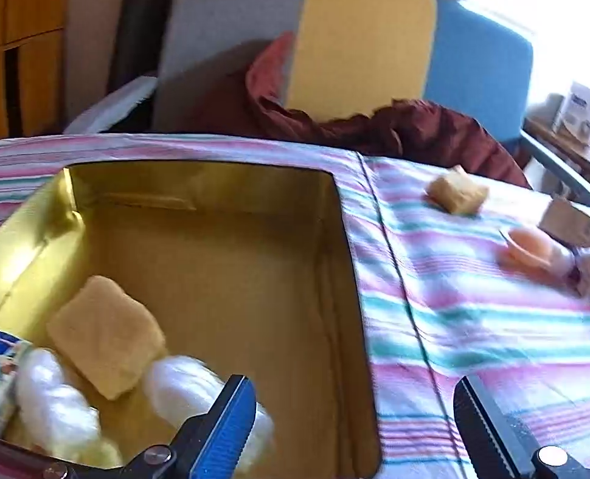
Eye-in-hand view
* **camera depth of pixel 500,245:** 0.38 meters
* **distance camera to pixel 508,351:** 0.24 meters
* **pixel 500,245 / pixel 264,18 distance:** 0.88 meters
* **Euclidean distance pixel 295,21 to pixel 405,43:** 0.31 meters
